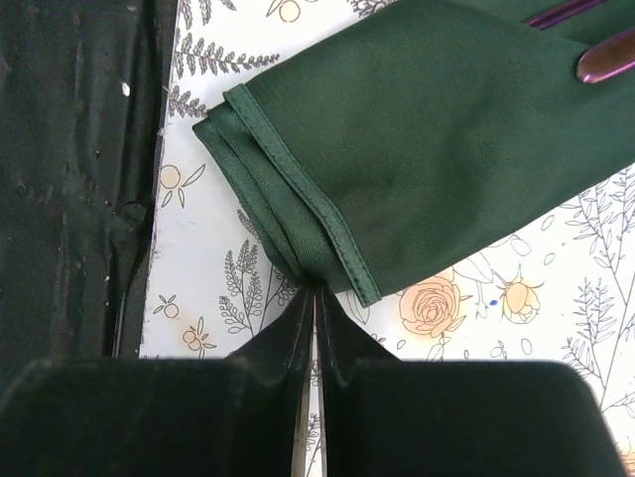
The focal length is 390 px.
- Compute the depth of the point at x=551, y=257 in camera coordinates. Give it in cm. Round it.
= 16
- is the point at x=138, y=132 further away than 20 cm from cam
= No
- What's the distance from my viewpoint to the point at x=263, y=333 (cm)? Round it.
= 10
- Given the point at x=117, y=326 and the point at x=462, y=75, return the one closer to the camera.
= point at x=462, y=75
